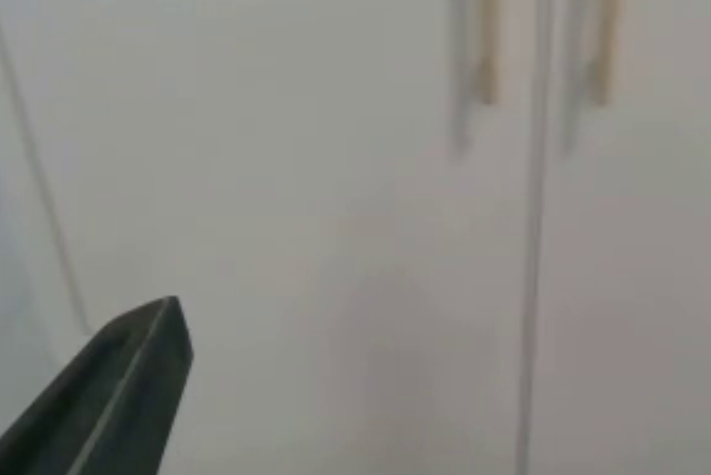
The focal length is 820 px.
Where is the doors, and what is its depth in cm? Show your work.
Position in the image: (384, 222)
Edge pixels: (58, 210), (525, 210)
Span in the image = 525 − 58 = 467 px
True span ≈ 39.2 cm
Distance = focal length × true span / span in the image = 820 × 39.2 / 467 = 68.8 cm
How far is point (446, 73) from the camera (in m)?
0.61
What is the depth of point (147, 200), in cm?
67.6
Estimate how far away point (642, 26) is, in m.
0.58
